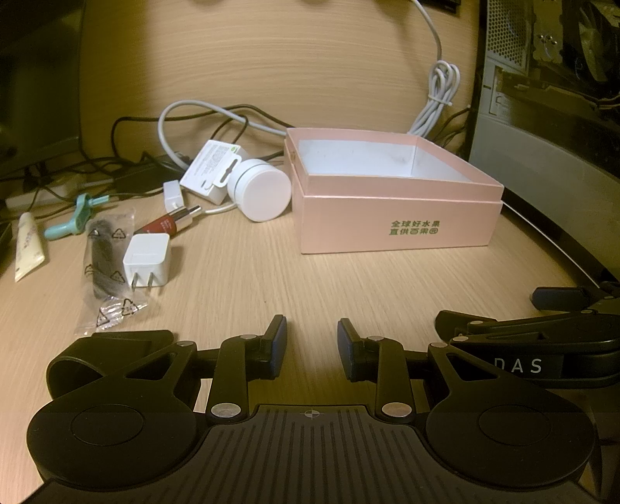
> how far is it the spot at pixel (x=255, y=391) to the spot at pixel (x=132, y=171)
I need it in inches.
Close to 13.3 in.
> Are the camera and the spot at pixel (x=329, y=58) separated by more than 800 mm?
No.
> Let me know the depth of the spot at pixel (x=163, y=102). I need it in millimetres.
Roughly 349 mm.
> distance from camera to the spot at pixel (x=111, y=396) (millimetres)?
Somewhere near 54 mm.
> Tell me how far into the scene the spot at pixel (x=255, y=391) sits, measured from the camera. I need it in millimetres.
About 137 mm from the camera.
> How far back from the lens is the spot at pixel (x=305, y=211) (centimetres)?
About 21.6 cm from the camera.
